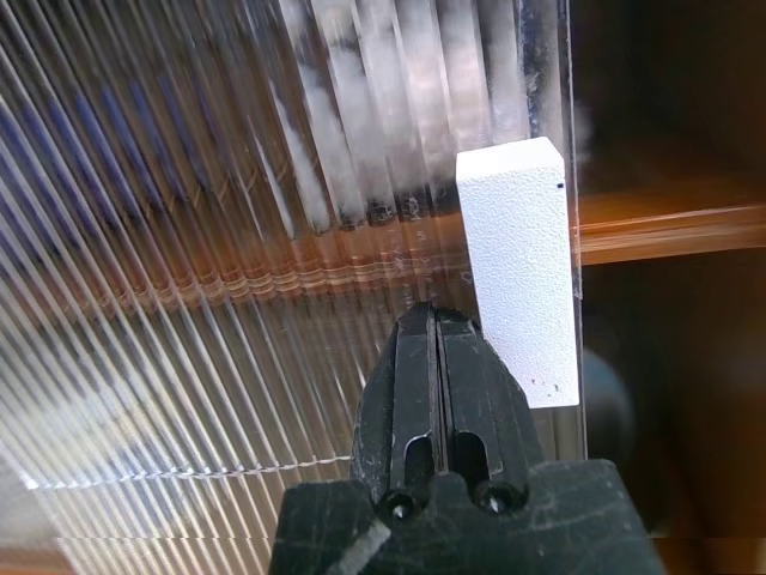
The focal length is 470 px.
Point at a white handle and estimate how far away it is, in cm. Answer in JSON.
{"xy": [520, 262], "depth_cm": 9.7}
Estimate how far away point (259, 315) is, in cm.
14.9
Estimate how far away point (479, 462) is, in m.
0.071
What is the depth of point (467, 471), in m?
0.075
